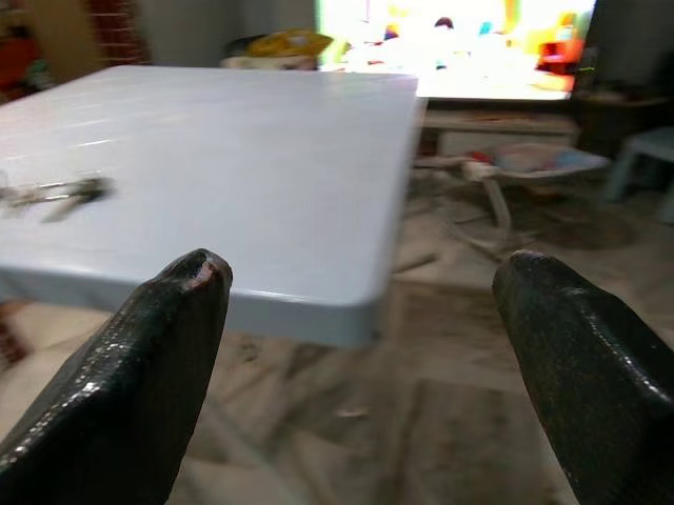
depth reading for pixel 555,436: 7.7 centimetres
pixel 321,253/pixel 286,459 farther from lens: pixel 286,459
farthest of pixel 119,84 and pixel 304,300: pixel 119,84
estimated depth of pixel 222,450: 96.1 centimetres
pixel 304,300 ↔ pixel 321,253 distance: 6.4 centimetres
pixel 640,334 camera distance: 6.5 centimetres
